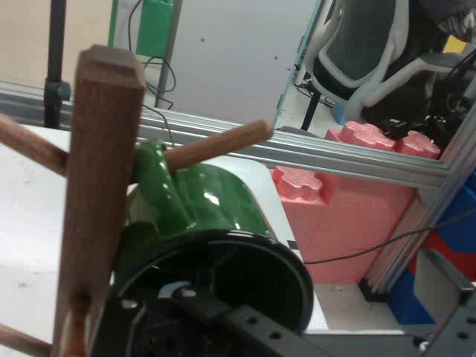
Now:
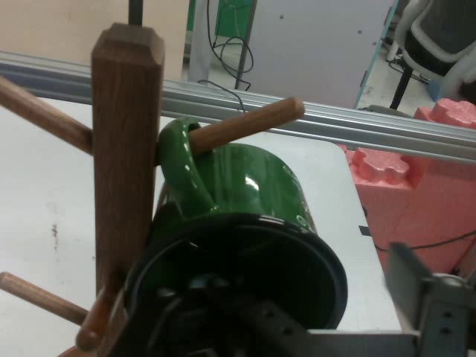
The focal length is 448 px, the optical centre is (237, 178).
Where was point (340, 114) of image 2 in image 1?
hidden
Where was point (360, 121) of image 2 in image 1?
[281, 141]
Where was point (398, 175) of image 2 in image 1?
[313, 191]
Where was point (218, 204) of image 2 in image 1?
[195, 222]
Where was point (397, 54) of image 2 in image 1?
[304, 79]
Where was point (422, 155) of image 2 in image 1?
[335, 172]
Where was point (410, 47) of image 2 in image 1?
[318, 73]
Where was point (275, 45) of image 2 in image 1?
[196, 67]
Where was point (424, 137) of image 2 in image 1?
[336, 156]
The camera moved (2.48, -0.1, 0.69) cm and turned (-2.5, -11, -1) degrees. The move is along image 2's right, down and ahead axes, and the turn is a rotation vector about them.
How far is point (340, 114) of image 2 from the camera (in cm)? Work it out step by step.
Match in image 1: hidden, so can't triangulate
Estimated depth ≈ 93.0 cm
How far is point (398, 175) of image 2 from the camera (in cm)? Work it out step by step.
Match in image 1: (313, 191)
Lens distortion: small
Corrected for the turn = (313, 191) rotated by (2.5, 11, 1) degrees = (406, 174)
Shift in x = 406 − 398 = 8 px, too small to triangulate
Estimated depth ≈ 111.3 cm
